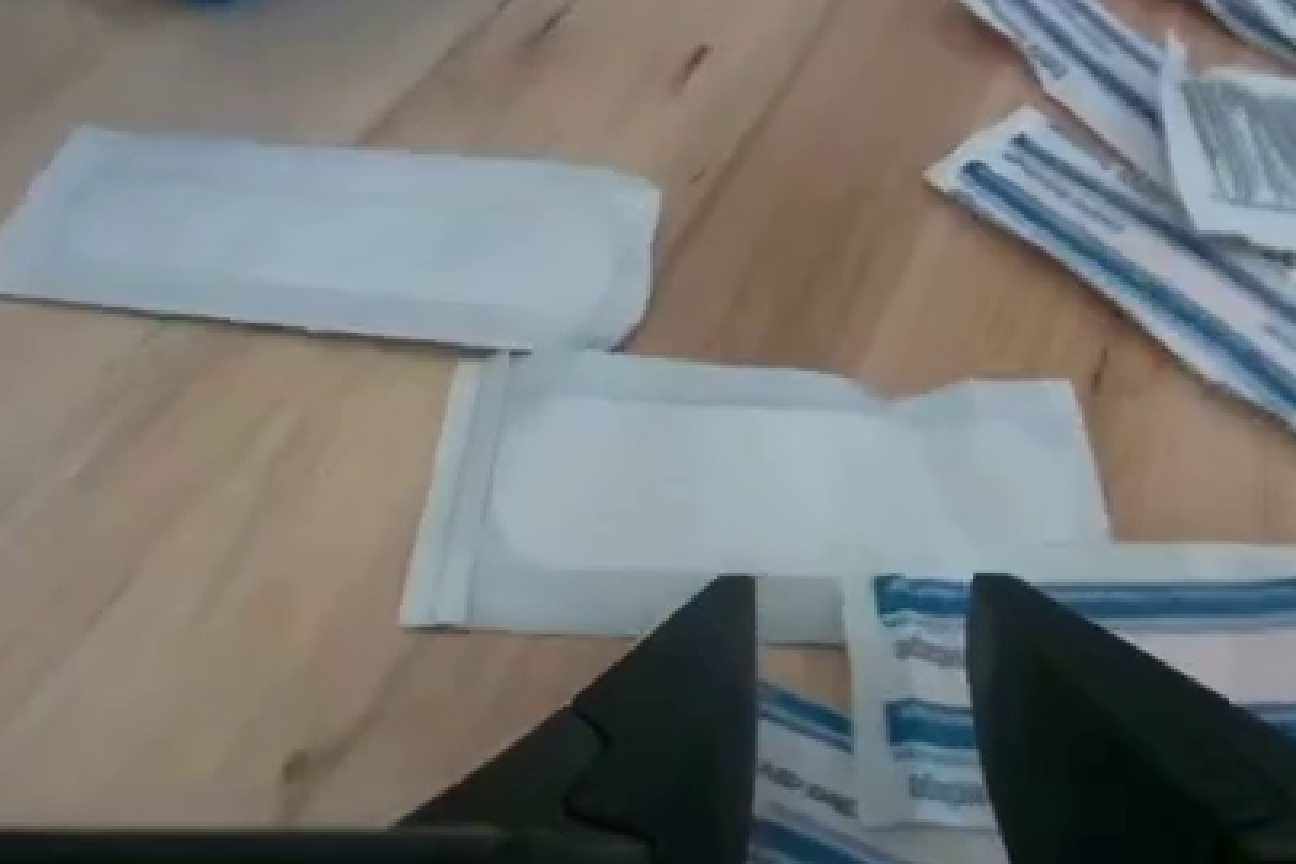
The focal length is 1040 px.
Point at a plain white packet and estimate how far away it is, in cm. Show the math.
Position in the image: (388, 244)
Endpoints: (12, 217), (650, 264)
Apparent span = sqrt((650 - 12)^2 + (264 - 217)^2) = 640 px
Physical span: about 9.1 cm
Depth = focal length * physical span / apparent span = 1040 * 9.1 / 640 = 14.8 cm
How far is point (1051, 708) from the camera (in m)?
0.08
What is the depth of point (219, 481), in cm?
12.8
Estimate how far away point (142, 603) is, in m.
0.12
